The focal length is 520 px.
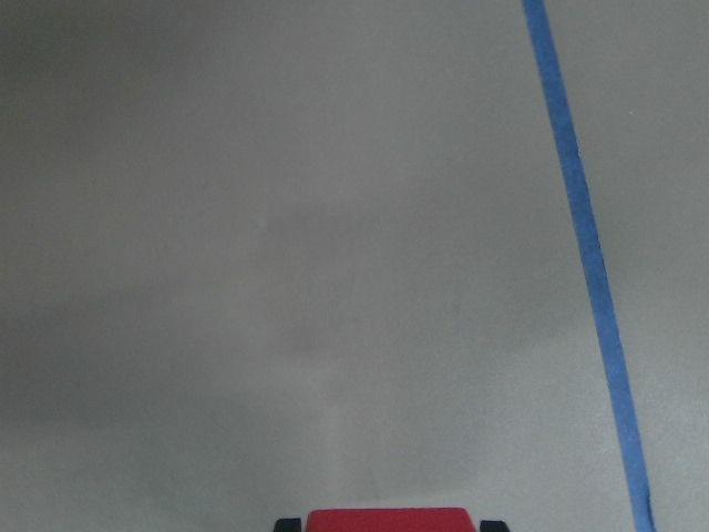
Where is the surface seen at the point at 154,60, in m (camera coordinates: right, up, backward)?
(-0.081, 0.084, -0.208)

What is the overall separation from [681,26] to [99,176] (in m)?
0.264

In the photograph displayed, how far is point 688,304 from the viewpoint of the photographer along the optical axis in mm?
233

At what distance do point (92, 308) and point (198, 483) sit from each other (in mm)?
82

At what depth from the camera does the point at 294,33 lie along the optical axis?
8.45 inches

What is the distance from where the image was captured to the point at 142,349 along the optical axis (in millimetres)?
206

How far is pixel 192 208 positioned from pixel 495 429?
0.517 ft

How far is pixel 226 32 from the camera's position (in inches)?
8.33

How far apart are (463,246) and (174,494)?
0.512ft

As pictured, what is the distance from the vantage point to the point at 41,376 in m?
0.201

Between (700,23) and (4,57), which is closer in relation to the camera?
(4,57)

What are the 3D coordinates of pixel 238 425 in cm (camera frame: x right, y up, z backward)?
(-4.7, -6.3, -20.9)

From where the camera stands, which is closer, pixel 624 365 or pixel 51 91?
pixel 51 91

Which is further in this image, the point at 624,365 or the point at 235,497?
the point at 624,365

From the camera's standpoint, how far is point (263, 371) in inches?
8.30

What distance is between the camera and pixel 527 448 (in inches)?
8.78

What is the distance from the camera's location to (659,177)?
23.2 centimetres

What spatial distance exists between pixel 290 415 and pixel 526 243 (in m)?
0.124

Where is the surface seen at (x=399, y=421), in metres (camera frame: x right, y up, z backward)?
(0.019, -0.064, -0.217)

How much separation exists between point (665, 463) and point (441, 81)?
0.197 m

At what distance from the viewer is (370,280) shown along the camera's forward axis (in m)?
0.217
